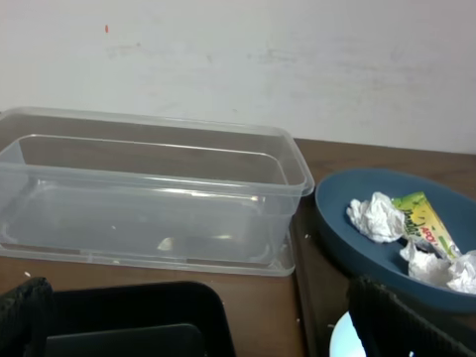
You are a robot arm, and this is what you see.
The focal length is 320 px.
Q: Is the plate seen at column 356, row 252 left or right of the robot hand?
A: right
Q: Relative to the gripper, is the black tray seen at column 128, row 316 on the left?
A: yes
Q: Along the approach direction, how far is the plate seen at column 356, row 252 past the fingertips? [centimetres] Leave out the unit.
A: 15.7
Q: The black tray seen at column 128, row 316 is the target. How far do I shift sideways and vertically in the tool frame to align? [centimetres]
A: 5.5 left, 13.4 down
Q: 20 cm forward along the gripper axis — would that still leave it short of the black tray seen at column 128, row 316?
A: no
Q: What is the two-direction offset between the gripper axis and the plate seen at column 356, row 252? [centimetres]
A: 13.9 right, 11.1 down
